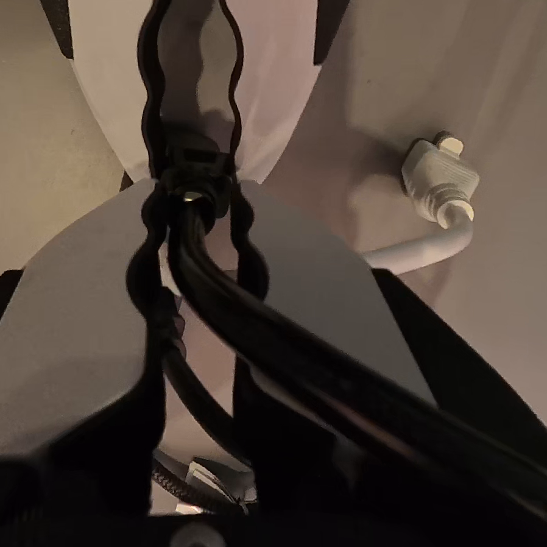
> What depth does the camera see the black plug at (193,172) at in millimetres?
136 millimetres
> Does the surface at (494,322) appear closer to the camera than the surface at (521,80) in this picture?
No
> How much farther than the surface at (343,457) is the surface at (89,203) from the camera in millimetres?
163 millimetres
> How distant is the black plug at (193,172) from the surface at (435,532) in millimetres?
102 millimetres
